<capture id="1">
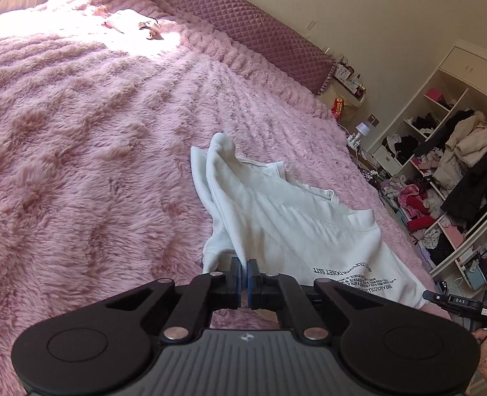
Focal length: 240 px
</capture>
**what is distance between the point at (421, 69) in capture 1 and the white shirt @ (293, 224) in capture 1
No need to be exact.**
2857 millimeters

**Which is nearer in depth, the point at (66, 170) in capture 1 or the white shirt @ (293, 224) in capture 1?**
the point at (66, 170) in capture 1

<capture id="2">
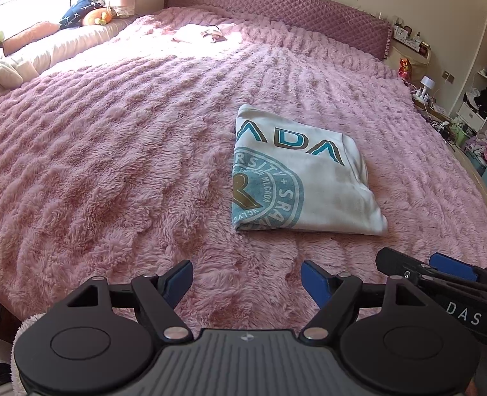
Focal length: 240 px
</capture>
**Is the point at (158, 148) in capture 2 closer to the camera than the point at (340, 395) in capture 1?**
no

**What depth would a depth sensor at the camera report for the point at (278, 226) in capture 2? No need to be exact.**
299 millimeters

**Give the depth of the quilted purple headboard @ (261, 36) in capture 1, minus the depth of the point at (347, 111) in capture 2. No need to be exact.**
819 millimeters

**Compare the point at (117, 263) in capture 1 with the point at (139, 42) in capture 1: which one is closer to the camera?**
the point at (117, 263) in capture 1

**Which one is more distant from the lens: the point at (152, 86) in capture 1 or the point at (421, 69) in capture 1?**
the point at (421, 69) in capture 1

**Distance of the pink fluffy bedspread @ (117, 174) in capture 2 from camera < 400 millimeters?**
yes

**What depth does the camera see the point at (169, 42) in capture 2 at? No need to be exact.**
1059 millimeters

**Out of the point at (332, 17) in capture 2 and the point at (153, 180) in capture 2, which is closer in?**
the point at (153, 180) in capture 2

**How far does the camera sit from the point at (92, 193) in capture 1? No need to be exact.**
189 millimeters

